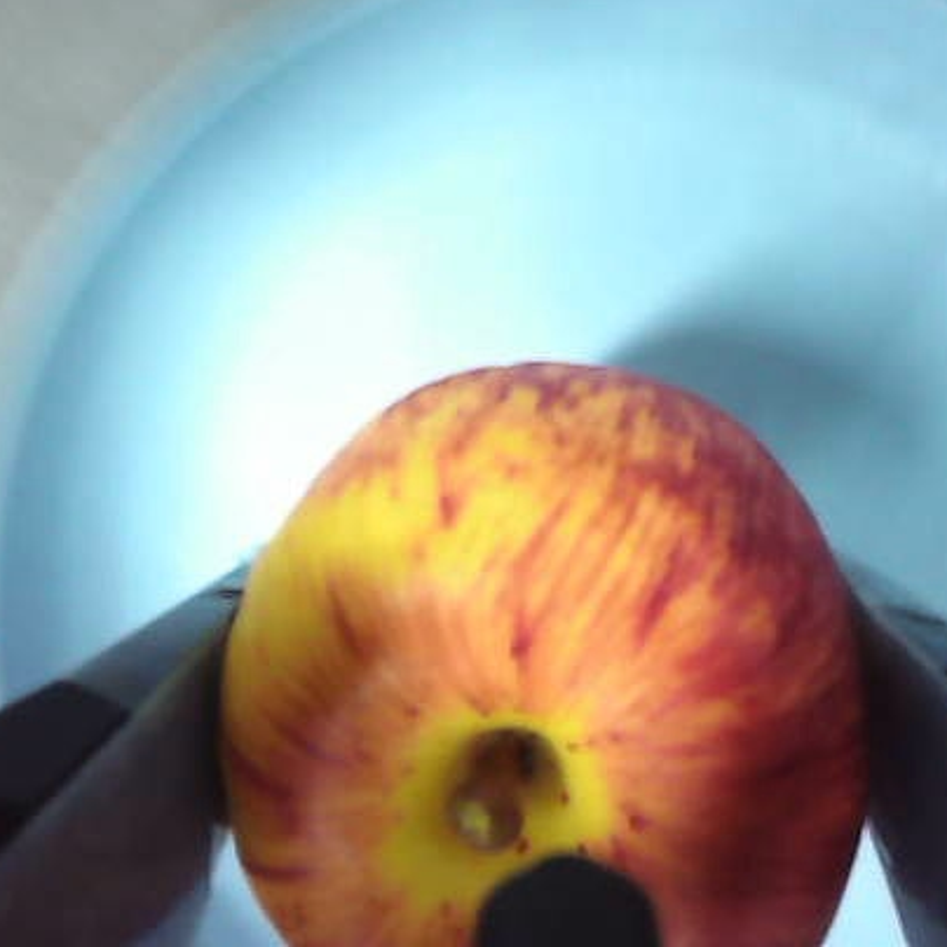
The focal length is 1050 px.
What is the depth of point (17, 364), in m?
0.201
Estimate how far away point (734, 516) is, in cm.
9.7
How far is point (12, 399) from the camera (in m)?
0.183
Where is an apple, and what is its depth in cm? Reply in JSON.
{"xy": [544, 624], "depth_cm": 9.0}
